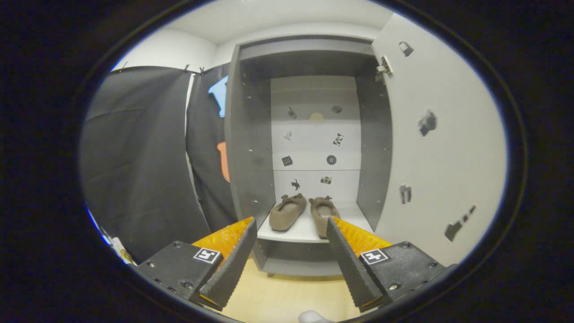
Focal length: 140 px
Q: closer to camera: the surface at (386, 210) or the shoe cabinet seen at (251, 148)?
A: the surface at (386, 210)
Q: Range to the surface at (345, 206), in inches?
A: 20.7 in
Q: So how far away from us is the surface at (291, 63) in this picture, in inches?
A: 14.8 in
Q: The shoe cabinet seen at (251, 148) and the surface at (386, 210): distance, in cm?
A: 40.9 cm
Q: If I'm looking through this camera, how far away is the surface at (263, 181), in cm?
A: 47.4 cm
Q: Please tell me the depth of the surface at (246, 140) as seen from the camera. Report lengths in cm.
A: 36.9 cm
